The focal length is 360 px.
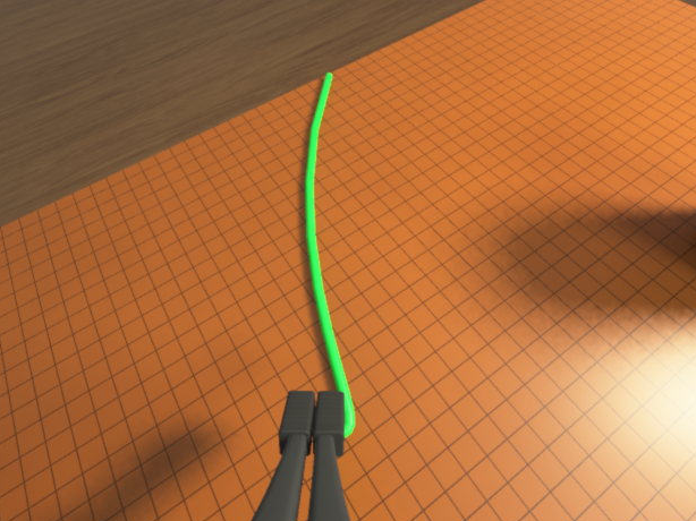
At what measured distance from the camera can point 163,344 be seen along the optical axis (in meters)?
0.192

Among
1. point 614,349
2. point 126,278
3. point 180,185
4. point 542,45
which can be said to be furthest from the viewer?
point 542,45

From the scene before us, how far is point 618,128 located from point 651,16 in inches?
6.08

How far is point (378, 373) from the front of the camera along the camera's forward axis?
17.9 centimetres

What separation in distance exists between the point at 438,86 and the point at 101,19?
6.734 feet

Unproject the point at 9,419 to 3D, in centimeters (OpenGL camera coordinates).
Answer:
(-16.9, -8.0, -17.7)

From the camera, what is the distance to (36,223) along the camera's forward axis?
0.238 meters

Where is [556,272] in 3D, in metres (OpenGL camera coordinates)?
(0.115, -0.007, -0.201)

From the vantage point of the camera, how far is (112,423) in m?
0.174

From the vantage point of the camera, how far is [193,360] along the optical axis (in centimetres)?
18.7

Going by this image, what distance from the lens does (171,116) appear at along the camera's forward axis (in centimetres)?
127.9

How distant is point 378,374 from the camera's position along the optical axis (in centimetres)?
17.9

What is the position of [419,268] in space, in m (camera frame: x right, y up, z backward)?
(0.041, -0.005, -0.207)

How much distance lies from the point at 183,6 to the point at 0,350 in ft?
6.538

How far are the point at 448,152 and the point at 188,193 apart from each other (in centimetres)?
18.0

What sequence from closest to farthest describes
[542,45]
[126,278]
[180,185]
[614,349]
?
[614,349]
[126,278]
[180,185]
[542,45]

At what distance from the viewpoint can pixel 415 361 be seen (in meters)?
0.181

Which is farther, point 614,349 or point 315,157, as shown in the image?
point 315,157

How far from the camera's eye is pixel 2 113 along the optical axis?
1339mm

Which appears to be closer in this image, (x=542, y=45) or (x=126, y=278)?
(x=126, y=278)

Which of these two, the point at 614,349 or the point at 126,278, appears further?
the point at 126,278

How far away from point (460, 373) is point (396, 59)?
260 millimetres

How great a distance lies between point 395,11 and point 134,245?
1.707m
